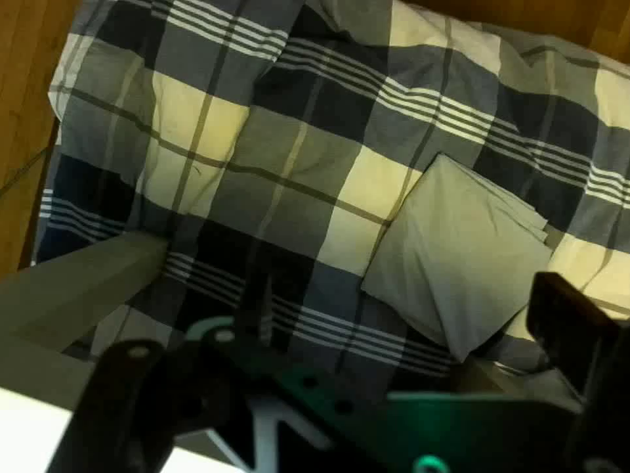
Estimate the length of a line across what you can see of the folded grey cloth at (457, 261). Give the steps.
Actual span: about 19.7 cm
Endpoints: (413, 327), (506, 192)
Apparent span = sqrt((506 - 413)^2 + (327 - 192)^2) = 164 px
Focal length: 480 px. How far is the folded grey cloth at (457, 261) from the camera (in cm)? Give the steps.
Distance = focal length * actual span / apparent span = 480 * 19.7 / 164 = 57.7 cm
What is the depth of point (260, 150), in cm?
55.8
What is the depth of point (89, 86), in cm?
53.2
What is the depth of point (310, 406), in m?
0.084
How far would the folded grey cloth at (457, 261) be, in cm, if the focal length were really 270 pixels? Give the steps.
Distance = focal length * actual span / apparent span = 270 * 19.7 / 164 = 32.4 cm
